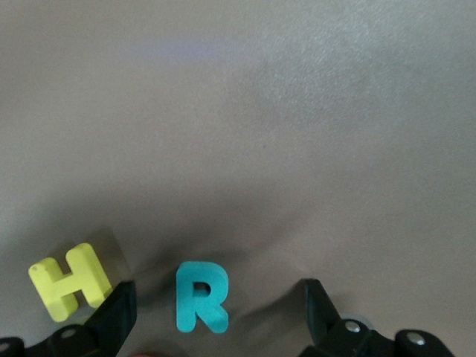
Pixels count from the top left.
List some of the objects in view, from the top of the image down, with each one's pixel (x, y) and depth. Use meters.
- yellow letter H: [56, 290]; 0.140 m
- blue letter R: [192, 303]; 0.140 m

